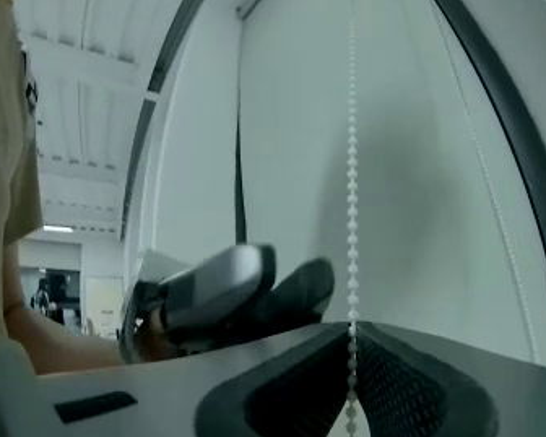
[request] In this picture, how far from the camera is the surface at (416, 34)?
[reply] roughly 13.0 inches
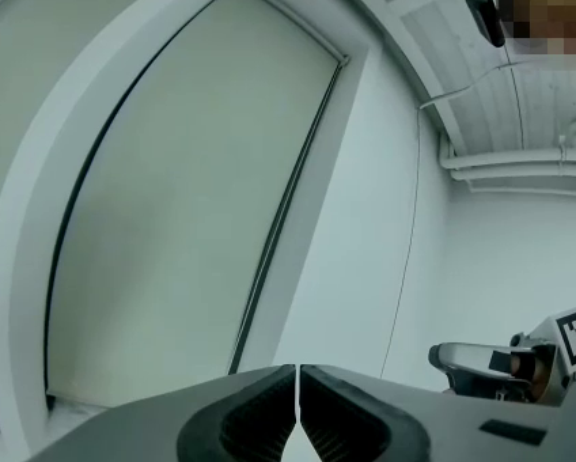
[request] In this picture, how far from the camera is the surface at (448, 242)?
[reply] roughly 63.1 inches
